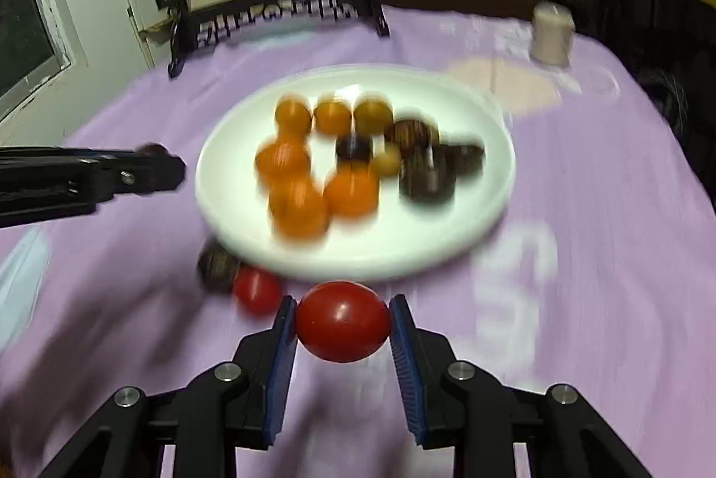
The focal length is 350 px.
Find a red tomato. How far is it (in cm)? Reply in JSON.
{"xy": [343, 322], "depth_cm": 10.7}
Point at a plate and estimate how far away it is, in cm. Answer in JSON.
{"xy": [406, 239], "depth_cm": 23.1}
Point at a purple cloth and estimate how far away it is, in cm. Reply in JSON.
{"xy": [604, 283], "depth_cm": 19.0}
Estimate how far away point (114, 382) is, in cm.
17.7
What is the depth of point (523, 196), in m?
0.25
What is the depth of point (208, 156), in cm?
27.8
